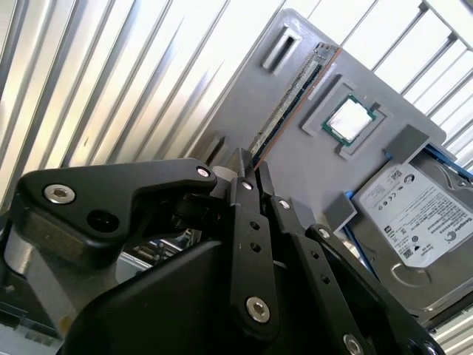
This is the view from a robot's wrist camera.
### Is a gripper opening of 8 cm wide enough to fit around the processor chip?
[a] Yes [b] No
[a] Yes

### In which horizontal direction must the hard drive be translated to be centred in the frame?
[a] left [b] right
[a] left

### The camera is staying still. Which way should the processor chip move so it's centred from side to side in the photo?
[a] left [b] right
[a] left

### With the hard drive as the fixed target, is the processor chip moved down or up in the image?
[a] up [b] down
[b] down

